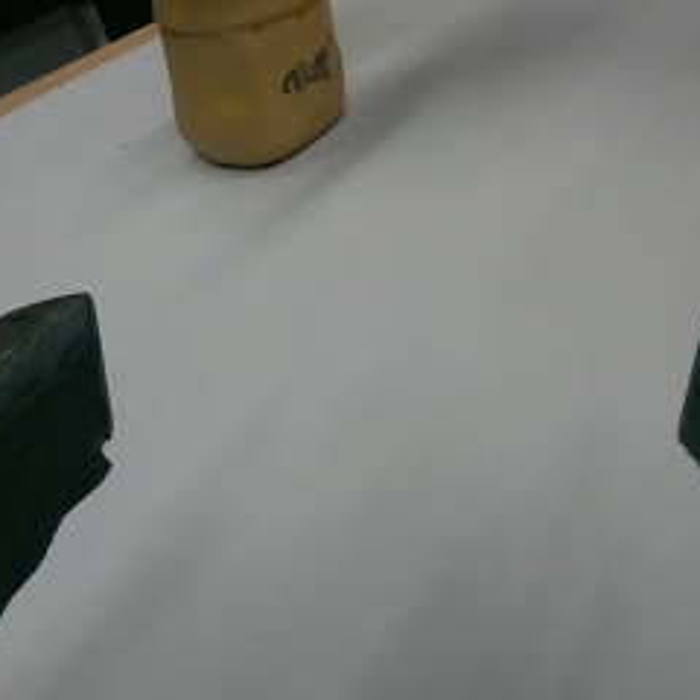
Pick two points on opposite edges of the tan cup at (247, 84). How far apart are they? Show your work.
True span: about 7.9 cm
Edges: (170, 84), (342, 84)
Span in pixels = 342 - 170 = 172 px
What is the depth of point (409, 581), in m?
0.143
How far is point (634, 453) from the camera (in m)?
0.158
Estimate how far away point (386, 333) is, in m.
0.202
